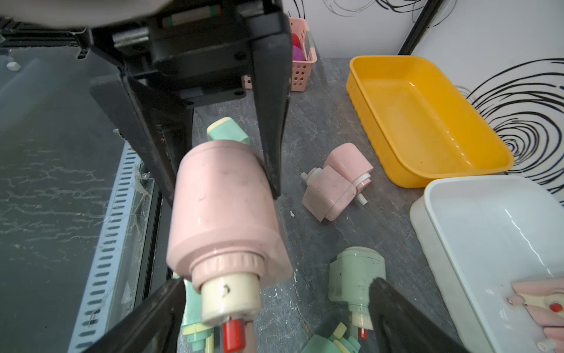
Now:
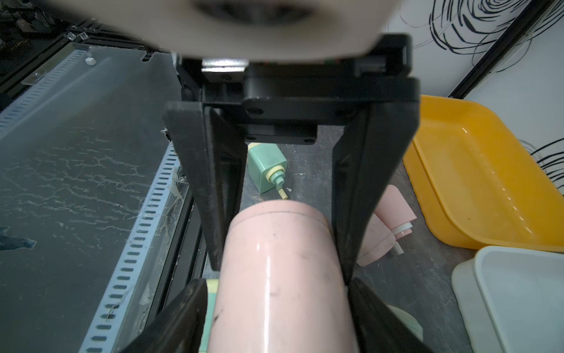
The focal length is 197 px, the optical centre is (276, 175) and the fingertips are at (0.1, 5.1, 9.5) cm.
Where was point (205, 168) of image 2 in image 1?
[139, 129]
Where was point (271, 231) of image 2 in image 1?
[201, 163]
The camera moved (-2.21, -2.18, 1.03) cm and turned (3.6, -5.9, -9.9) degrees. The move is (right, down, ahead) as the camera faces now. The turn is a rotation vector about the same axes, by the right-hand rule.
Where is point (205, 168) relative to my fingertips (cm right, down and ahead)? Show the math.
Same point in image 1: (139, 129)
Lens distortion: small
With the camera's turn undone = (139, 129) rotated by (-3.6, 5.9, 9.9) degrees = (177, 125)
Parallax in y = 125 - 168 = -43 px
Pixels from centre = 125 - 175 = -50 px
Depth = (focal length × move down - pixels from centre × move ahead) / parallax = (197 × (-2.18) - (-50) × 1.03) / (-43) = (-429.46 - (-51.5)) / (-43) = -377.96 / (-43) = 8.8 cm
Right of the camera = (x - centre x) × depth / focal length = (205 - 276) × 8.8 / 197 = -3.2 cm
Down from the camera = (y - centre y) × depth / focal length = (168 - 175) × 8.8 / 197 = -0.3 cm
Offset = (right, down, depth) - fingertips = (-3.2, -0.3, 8.8) - (0.1, 5.1, 9.5) = (-3.3, -5.4, -0.7) cm
Would the fingertips close on that exact spot? no
